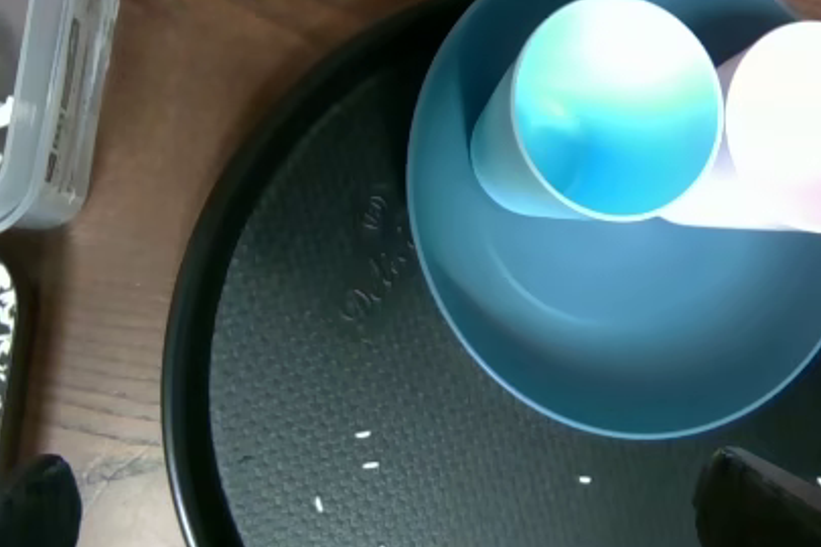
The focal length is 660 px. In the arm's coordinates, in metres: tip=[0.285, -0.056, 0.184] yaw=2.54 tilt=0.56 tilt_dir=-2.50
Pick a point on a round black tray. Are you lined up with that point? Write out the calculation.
Round black tray: pixel (315, 355)
Going straight down, the gripper lands at: (298, 362)
Gap right in the picture ≈ 0.006 m
Gap up in the picture ≈ 0.003 m
Picture right, in the arm's axes = (cos(yaw), sin(yaw)) = (cos(2.54), sin(2.54)) = (-0.824, 0.566)
Picture up, in the arm's axes = (-sin(yaw), cos(yaw)) = (-0.566, -0.824)
Move = gap right × picture right + gap up × picture up = 0.006 × (-0.824, 0.566) + 0.003 × (-0.566, -0.824) = (-0.007, 0.001) m
Goal = tip + move = (0.285, -0.056) + (-0.007, 0.001) = (0.278, -0.055) m
Distance to move = √((-0.007)² + 0.001²) = 0.007 m
Lined up (within 0.02 m)? 0.007 < 0.02, so yes
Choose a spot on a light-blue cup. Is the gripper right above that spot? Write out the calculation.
Light-blue cup: pixel (599, 128)
Going straight down, the gripper lands at: (298, 362)
Gap right in the picture ≈ 0.116 m
Gap up in the picture ≈ 0.098 m
Picture right, in the arm's axes = (cos(yaw), sin(yaw)) = (cos(2.54), sin(2.54)) = (-0.824, 0.566)
Picture up, in the arm's axes = (-sin(yaw), cos(yaw)) = (-0.566, -0.824)
Move = gap right × picture right + gap up × picture up = 0.116 × (-0.824, 0.566) + 0.098 × (-0.566, -0.824) = (-0.151, -0.015) m
Goal = tip + move = (0.285, -0.056) + (-0.151, -0.015) = (0.134, -0.071) m
Distance to move = √((-0.151)² + (-0.015)²) = 0.152 m
Lined up (within 0.02 m)? 0.152 ≥ 0.02, so no
